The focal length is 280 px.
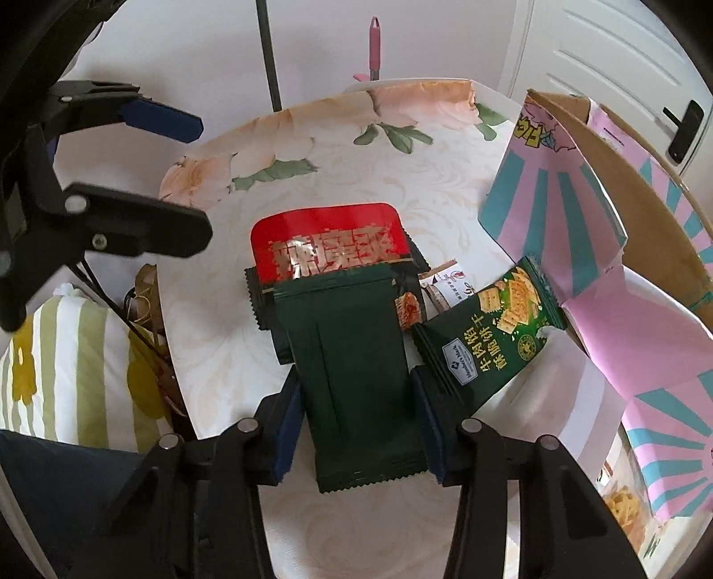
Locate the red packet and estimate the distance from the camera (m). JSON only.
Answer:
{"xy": [330, 247], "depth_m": 0.121}

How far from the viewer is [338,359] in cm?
10.8

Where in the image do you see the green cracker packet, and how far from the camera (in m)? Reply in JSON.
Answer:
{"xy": [490, 332], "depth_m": 0.120}

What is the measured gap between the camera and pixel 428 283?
148 mm

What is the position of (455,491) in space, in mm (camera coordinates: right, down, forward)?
(45, 86, 98)

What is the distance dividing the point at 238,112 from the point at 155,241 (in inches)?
26.84

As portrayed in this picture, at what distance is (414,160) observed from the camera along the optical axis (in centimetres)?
20.4

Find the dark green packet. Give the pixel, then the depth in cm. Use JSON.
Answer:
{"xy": [357, 374], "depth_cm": 10.8}

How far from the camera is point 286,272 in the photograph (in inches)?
4.66

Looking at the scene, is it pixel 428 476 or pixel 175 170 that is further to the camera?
pixel 175 170

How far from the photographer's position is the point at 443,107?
0.262 m

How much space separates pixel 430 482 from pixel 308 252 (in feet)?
0.389

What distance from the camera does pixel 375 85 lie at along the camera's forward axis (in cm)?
21.7

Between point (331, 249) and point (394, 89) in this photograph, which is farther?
point (394, 89)

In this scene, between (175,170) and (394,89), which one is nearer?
(175,170)

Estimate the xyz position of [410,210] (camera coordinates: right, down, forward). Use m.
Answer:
(0.036, -0.063, 0.175)

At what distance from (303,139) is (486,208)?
17.4 cm

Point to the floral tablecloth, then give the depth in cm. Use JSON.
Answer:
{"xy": [312, 178], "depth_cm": 19.1}

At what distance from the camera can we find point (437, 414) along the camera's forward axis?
3.19 inches

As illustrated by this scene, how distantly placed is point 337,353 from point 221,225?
0.429ft

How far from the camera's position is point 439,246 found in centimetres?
16.1
